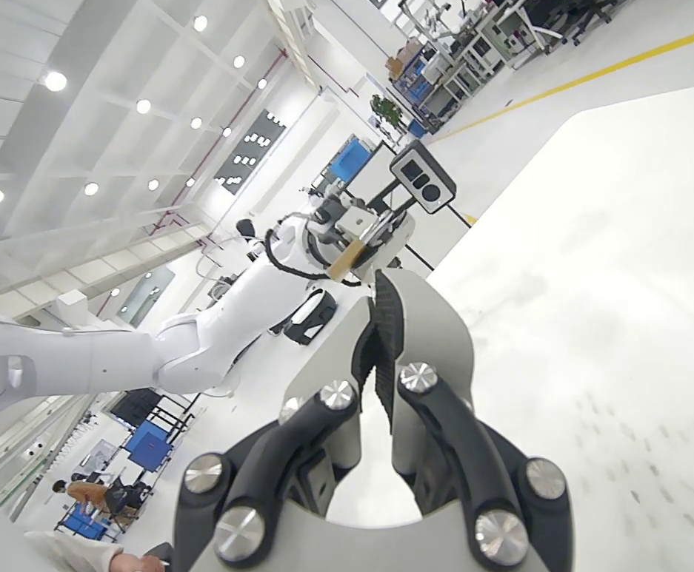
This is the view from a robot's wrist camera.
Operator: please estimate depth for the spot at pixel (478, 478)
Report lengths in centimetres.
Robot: 6.3 centimetres
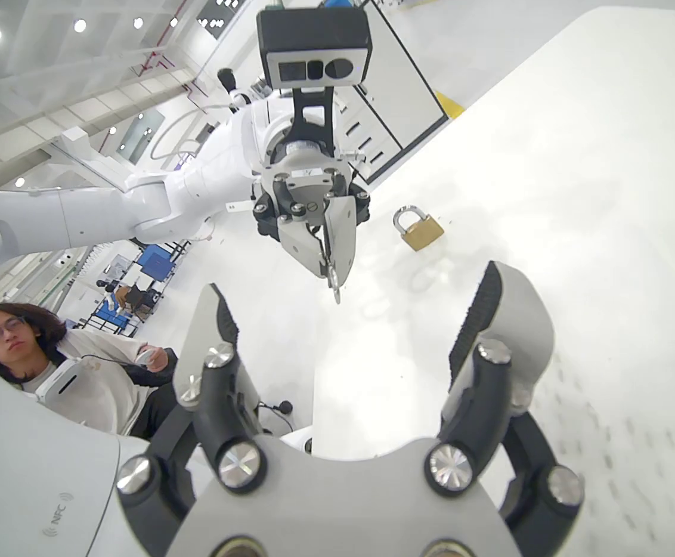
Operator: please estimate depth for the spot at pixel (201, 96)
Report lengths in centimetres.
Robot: 543.3 centimetres
